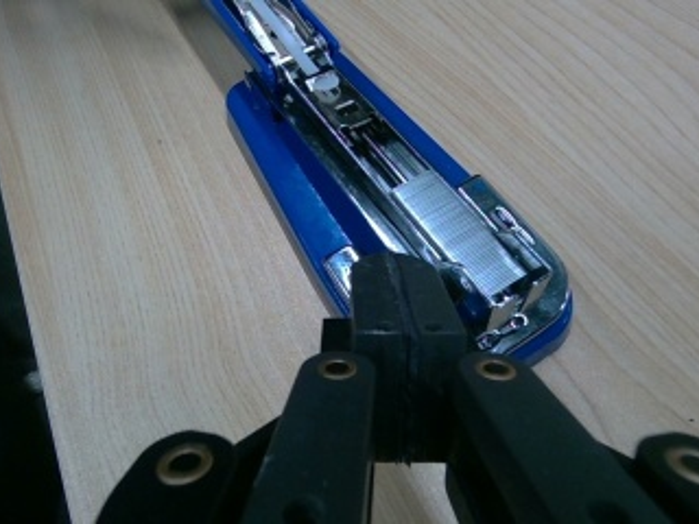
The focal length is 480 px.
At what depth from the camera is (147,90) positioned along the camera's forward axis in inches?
7.46

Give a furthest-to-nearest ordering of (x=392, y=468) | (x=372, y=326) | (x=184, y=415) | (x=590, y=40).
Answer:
(x=590, y=40)
(x=184, y=415)
(x=392, y=468)
(x=372, y=326)

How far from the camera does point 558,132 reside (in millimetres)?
164

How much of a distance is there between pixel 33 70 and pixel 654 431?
25.8 centimetres

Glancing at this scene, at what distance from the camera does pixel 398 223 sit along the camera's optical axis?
4.74 inches

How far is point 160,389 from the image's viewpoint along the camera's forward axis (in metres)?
0.129

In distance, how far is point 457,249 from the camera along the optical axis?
0.351ft

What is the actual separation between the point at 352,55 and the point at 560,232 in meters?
0.108

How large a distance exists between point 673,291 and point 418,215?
0.262 ft

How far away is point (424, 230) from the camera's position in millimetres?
112

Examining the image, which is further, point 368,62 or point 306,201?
point 368,62

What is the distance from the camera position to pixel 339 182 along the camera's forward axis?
0.132m

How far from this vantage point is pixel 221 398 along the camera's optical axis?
12.7 centimetres

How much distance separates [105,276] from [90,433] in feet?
0.158

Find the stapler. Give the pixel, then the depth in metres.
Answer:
(389, 186), 0.120 metres

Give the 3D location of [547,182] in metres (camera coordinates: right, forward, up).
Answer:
(0.064, 0.154, 0.026)

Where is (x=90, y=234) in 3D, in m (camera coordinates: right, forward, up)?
(-0.086, 0.157, 0.009)

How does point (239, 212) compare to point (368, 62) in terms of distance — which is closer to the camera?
point (239, 212)
